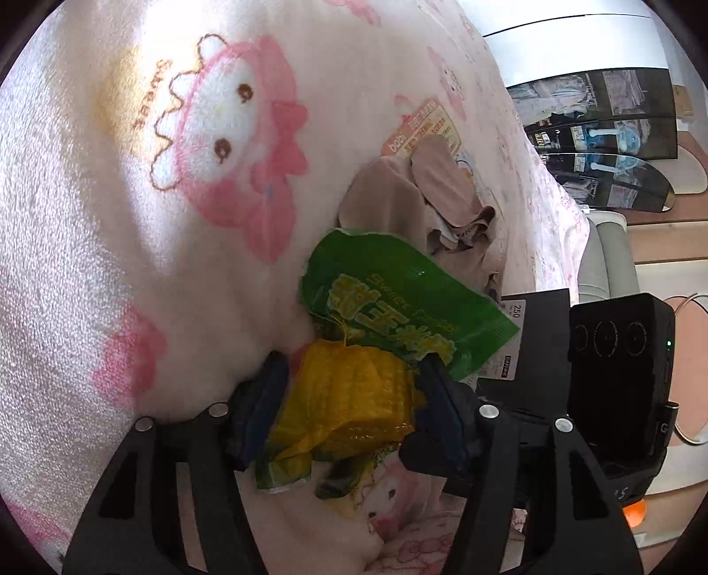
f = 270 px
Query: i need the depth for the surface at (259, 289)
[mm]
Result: Approximately 86 millimeters.
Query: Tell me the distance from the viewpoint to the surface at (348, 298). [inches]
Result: Approximately 4.0 inches.
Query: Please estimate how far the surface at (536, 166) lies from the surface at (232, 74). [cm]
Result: Approximately 122.7 centimeters.
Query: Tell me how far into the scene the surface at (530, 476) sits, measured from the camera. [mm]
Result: Approximately 54 millimeters.
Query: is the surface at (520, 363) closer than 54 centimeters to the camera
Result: Yes.
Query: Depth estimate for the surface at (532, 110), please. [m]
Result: Approximately 1.187 meters.
